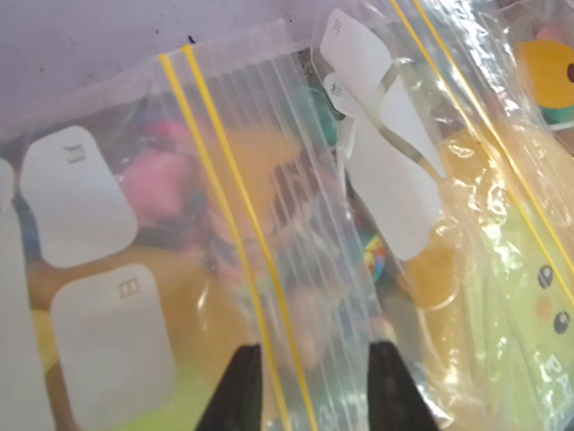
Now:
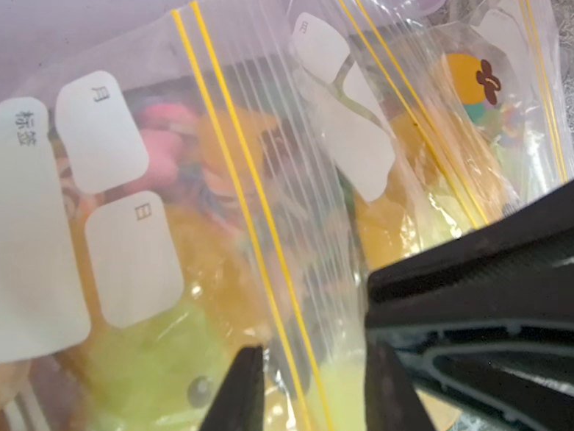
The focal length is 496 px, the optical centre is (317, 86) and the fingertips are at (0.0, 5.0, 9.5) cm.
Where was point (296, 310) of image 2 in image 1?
[303, 388]
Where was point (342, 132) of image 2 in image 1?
[375, 169]
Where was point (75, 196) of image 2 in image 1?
[43, 272]
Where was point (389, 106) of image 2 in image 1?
[442, 122]
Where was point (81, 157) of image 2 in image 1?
[51, 226]
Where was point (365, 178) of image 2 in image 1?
[400, 236]
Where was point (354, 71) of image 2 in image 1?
[396, 89]
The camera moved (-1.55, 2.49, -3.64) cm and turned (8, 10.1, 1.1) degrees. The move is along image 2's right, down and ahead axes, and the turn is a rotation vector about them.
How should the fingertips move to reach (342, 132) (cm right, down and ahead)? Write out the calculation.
Match in image 1: (375, 169)
Lens distortion: small
Corrected for the turn = (375, 169) rotated by (-8, -10.1, -1.1) degrees = (290, 242)
Shift in y = 242 − 132 = 110 px
Pixels from centre = 242 − 86 = 156 px
Depth = (focal length × move down − pixels from centre × move ahead) / shift = (496 × 2.49 − 156 × (-3.64)) / 110 = (1235.04 − (-567.84)) / 110 = 1802.88 / 110 = 16.4 cm
Right of the camera = (x − centre x) × depth / focal length = (342 − 317) × 16.4 / 496 = 0.8 cm
Down from the camera = (y − centre y) × depth / focal length = (132 − 86) × 16.4 / 496 = 1.5 cm
From the fingertips = (right, down, depth) − fingertips = (0.8, 1.5, 16.4) − (0.0, 5.0, 9.5) = (0.8, -3.5, 6.9) cm
Between the fingers? no
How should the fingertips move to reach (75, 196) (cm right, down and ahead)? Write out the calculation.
Match in image 1: (43, 272)
Lens distortion: small
Corrected for the turn = (43, 272) rotated by (-8, -10.1, -1.1) degrees = (-107, 395)
Shift in y = 395 − 196 = 199 px
Pixels from centre = 395 − 86 = 309 px
Depth = (focal length × move down − pixels from centre × move ahead) / shift = (496 × 2.49 − 309 × (-3.64)) / 199 = (1235.04 − (-1124.76)) / 199 = 2359.8 / 199 = 11.9 cm
Right of the camera = (x − centre x) × depth / focal length = (75 − 317) × 11.9 / 496 = -5.8 cm
Down from the camera = (y − centre y) × depth / focal length = (196 − 86) × 11.9 / 496 = 2.6 cm
From the fingertips = (right, down, depth) − fingertips = (-5.8, 2.6, 11.9) − (0.0, 5.0, 9.5) = (-5.8, -2.4, 2.4) cm
Between the fingers? no
